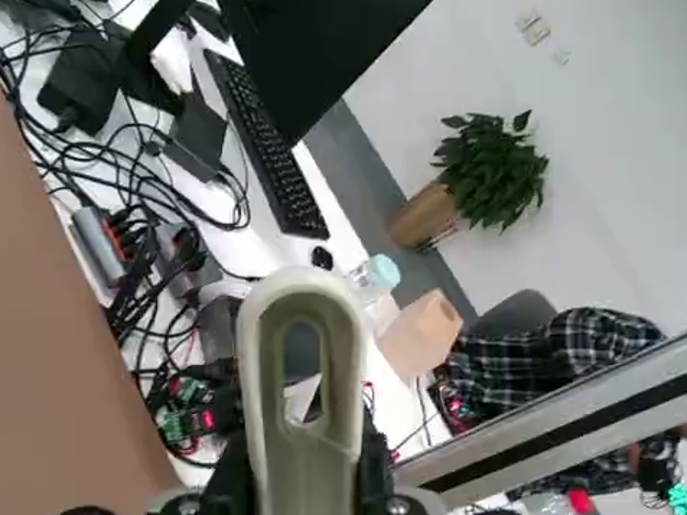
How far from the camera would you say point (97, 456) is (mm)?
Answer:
503mm.
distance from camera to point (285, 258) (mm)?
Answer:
947mm.
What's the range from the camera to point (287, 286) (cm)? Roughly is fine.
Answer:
12cm.
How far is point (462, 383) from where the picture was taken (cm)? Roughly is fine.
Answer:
163cm.
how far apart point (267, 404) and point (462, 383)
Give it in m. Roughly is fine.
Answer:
1.57m.
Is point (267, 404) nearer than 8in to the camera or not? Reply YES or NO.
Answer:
YES.
